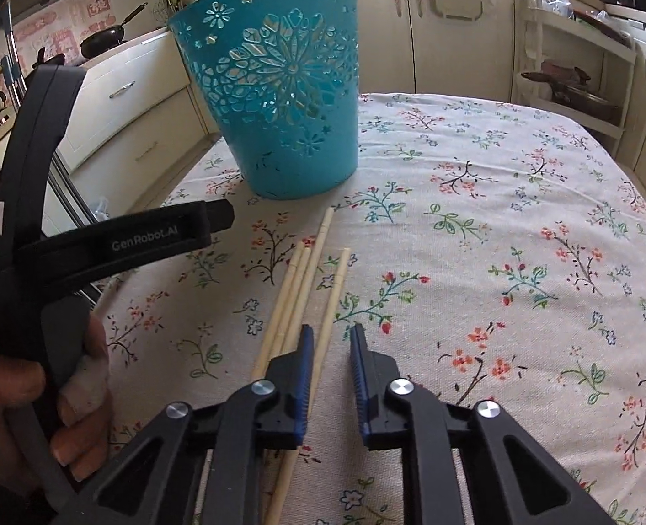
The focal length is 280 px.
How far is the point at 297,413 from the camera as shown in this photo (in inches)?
2.80

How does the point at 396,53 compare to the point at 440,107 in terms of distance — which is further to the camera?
the point at 396,53

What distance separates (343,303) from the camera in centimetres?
14.4

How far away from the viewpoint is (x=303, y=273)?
0.161 metres

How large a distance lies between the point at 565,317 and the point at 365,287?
116 mm

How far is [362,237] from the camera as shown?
17.2 cm

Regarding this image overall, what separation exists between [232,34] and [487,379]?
212 mm

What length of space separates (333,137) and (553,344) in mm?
184

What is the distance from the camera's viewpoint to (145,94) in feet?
2.990

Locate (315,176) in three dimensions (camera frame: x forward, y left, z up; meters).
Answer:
(0.198, 0.006, 0.062)

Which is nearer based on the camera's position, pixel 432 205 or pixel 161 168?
pixel 432 205

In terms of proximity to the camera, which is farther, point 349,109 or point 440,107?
point 440,107

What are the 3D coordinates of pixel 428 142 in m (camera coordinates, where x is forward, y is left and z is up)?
(0.235, -0.099, 0.113)

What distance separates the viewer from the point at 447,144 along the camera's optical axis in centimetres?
22.9

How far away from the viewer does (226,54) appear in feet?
0.386

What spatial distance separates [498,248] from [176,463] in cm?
18.1

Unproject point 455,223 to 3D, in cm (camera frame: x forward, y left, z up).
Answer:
(16.5, -8.5, 2.5)

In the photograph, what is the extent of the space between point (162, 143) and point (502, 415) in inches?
58.83

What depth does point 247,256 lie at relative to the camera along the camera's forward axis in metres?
0.180

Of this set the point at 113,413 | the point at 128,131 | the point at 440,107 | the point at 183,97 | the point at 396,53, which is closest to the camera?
the point at 113,413

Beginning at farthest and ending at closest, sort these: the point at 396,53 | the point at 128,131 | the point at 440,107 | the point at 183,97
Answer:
the point at 183,97 > the point at 128,131 > the point at 396,53 > the point at 440,107

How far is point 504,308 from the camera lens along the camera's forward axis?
4.78 inches

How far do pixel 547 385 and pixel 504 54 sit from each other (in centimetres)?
105.8
